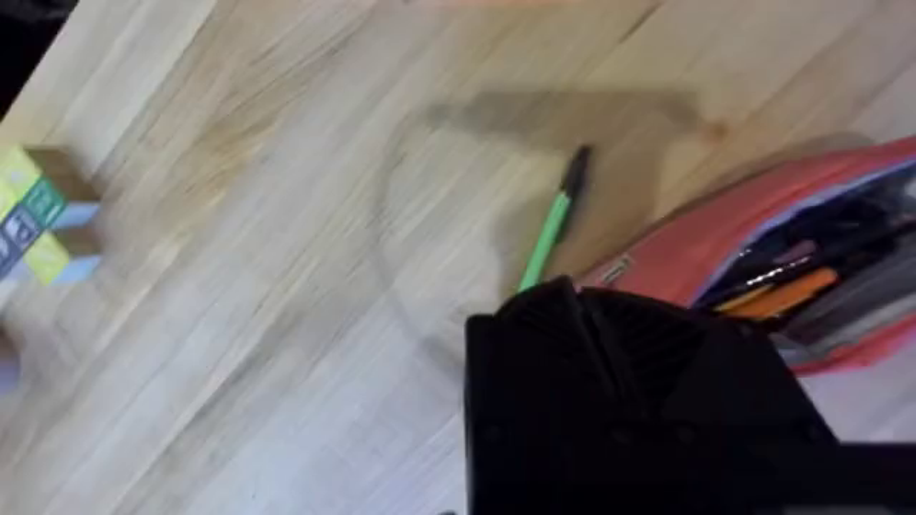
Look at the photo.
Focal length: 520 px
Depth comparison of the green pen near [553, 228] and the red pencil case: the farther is the green pen.
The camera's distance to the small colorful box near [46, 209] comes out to 15.0 in.
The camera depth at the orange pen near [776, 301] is 11.9 in.
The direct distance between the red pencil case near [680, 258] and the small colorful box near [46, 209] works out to 17.0 in.
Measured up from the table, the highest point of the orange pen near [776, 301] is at 1.6 in.
